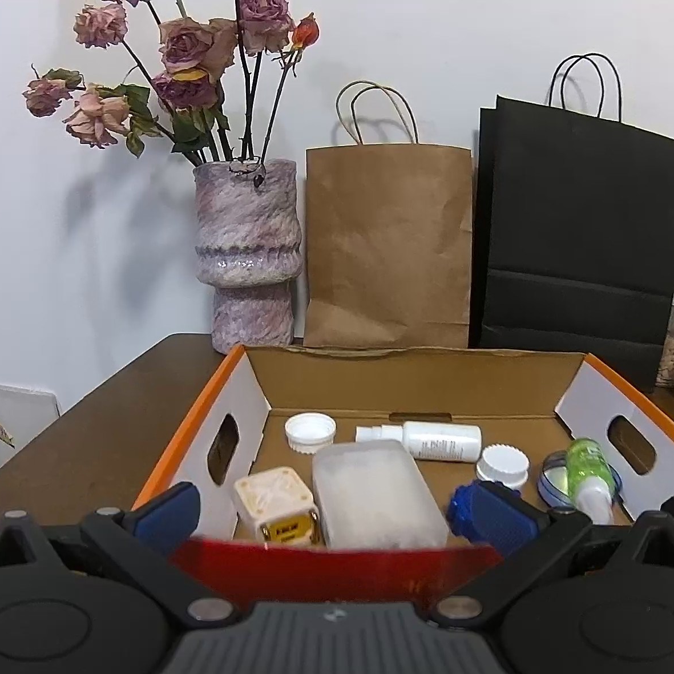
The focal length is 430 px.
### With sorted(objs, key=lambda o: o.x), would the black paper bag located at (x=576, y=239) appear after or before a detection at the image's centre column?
after

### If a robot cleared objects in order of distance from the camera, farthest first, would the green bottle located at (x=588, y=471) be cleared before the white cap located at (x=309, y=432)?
no

